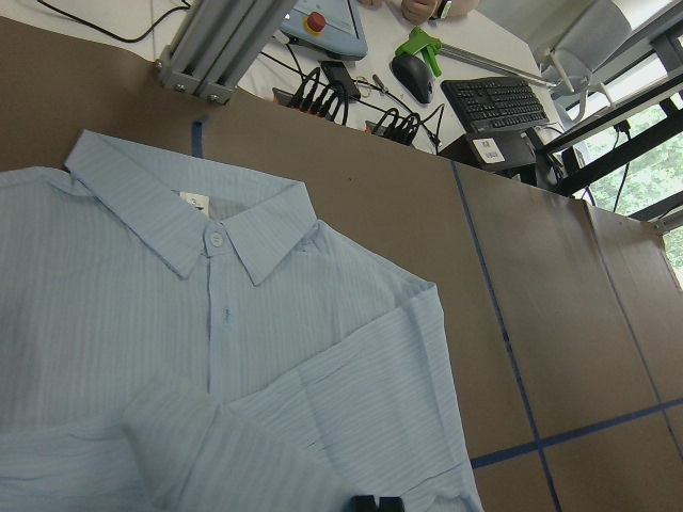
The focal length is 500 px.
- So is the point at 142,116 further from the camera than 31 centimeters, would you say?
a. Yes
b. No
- a
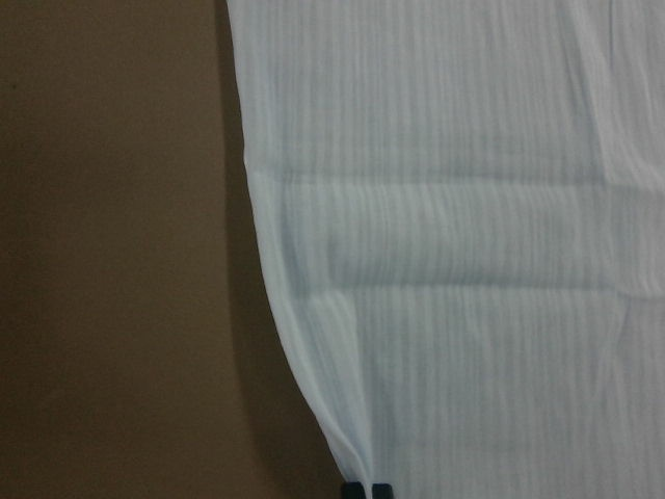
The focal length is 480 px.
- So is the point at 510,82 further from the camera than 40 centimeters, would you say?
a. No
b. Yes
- a
